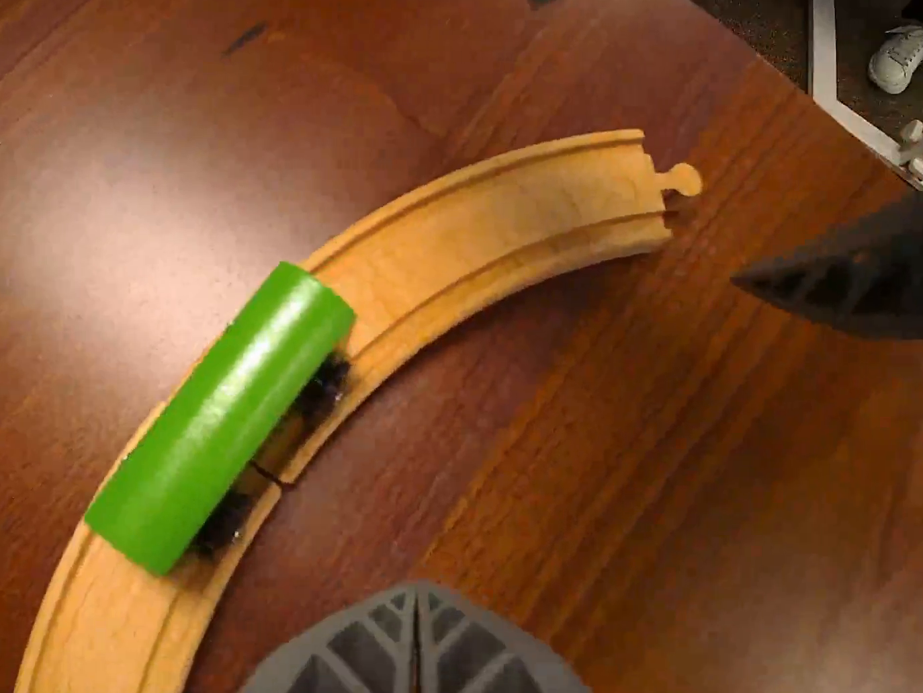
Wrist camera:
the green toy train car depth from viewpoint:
14.3 cm
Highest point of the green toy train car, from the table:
3.6 cm
